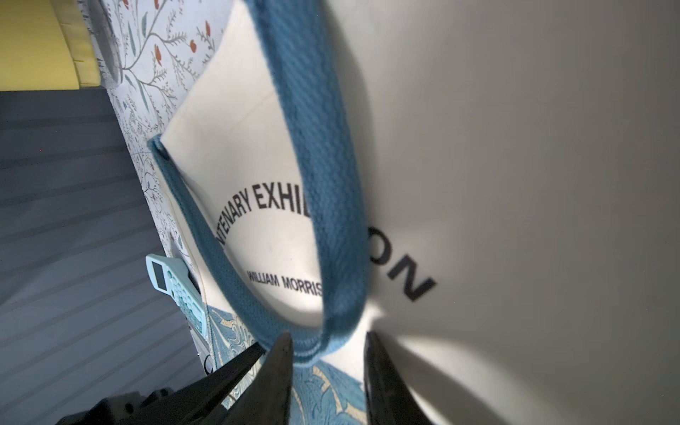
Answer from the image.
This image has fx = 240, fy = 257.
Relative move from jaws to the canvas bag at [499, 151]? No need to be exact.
Should be 4 cm to the right, 8 cm up and 1 cm back.
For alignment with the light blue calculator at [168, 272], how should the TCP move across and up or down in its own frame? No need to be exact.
In the tool frame, pointing the fingers straight at the light blue calculator at [168, 272] calls for a shift of 27 cm to the left and 18 cm down.
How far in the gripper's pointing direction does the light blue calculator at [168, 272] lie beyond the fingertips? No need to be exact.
Still 25 cm.
